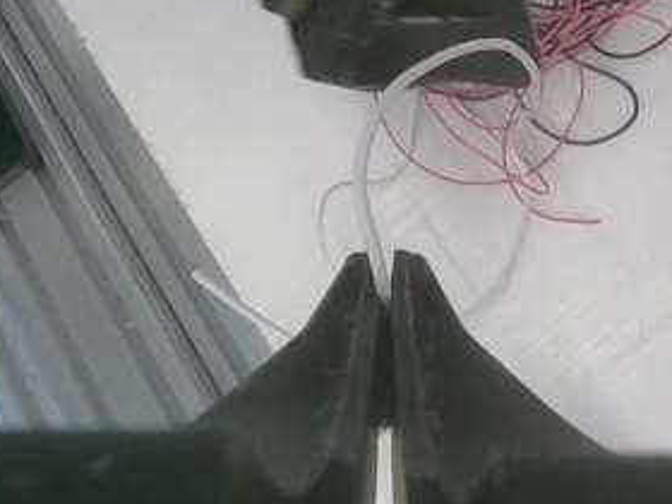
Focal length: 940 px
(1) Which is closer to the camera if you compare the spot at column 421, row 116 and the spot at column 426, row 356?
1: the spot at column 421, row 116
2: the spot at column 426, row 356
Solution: 2: the spot at column 426, row 356
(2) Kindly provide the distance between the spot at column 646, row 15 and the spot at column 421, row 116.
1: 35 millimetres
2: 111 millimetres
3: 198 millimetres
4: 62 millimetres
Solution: 2: 111 millimetres
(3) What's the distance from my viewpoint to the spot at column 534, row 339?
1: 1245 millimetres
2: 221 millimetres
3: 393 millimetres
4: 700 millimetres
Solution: 3: 393 millimetres
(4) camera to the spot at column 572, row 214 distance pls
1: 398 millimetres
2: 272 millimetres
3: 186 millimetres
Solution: 1: 398 millimetres
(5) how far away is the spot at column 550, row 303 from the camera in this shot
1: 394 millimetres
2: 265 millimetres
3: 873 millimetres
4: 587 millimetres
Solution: 1: 394 millimetres
